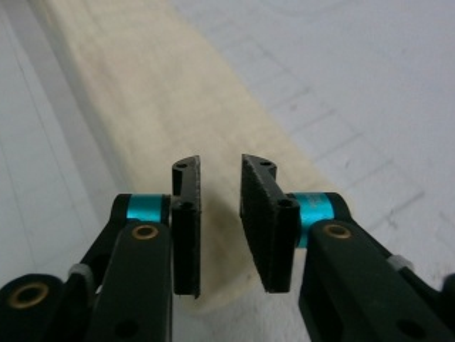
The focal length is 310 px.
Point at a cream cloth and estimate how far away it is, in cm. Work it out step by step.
Position in the image: (177, 109)
Edge pixels: (118, 157), (248, 91)
Size in the image = √((248 - 118)² + (157 - 91)²) = 146 px
Actual size ≈ 8.3 cm
Distance = focal length × actual size / size in the image = 310 × 8.3 / 146 = 17.6 cm
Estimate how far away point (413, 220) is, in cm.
13.4
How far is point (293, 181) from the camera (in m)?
0.143
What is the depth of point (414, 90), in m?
0.174
